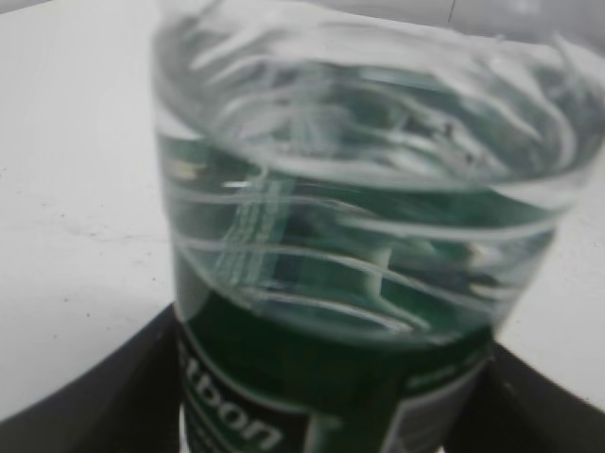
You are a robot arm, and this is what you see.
<question>Need the left-right offset of the bottle at <358, 235> wrt the fingertips. Give it in m. Roughly is fine.</question>
<answer>right: 0.02 m</answer>
<question>Along the direction of approach, how far does the bottle at <358, 235> lie ahead of the tips, in m? Roughly is fine.</question>
<answer>0.08 m</answer>
